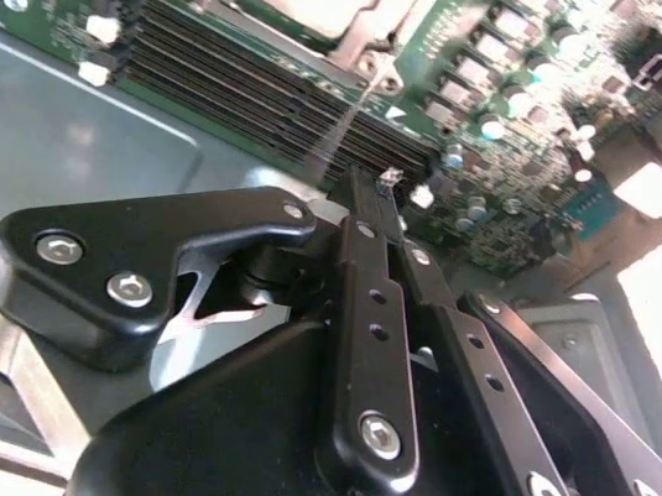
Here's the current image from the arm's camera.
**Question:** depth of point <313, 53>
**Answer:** Its depth is about 18.6 cm.

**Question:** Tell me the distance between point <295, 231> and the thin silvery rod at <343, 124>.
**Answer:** Around 11.4 cm.

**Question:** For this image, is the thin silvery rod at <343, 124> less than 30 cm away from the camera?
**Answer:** Yes

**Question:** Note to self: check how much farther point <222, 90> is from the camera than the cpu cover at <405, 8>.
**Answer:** It's 3.4 cm deeper.

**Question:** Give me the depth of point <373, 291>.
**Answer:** It's roughly 9.4 cm from the lens.

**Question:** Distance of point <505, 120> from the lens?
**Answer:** Estimated at 20.1 cm.

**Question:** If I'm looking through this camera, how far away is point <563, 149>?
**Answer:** Approximately 20.8 cm.

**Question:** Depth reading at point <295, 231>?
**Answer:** It's roughly 10.7 cm from the lens.

